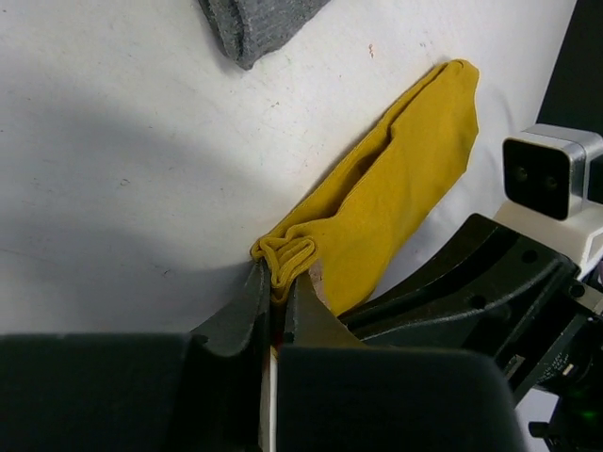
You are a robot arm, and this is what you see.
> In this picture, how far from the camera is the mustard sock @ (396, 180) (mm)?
195 millimeters
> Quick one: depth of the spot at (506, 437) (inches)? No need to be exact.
1 inch
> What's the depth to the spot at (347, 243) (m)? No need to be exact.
0.17 meters
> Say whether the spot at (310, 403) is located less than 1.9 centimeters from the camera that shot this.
no
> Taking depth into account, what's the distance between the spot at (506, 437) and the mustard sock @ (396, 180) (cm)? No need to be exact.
18 centimeters
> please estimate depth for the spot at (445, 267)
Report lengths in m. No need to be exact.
0.20 meters
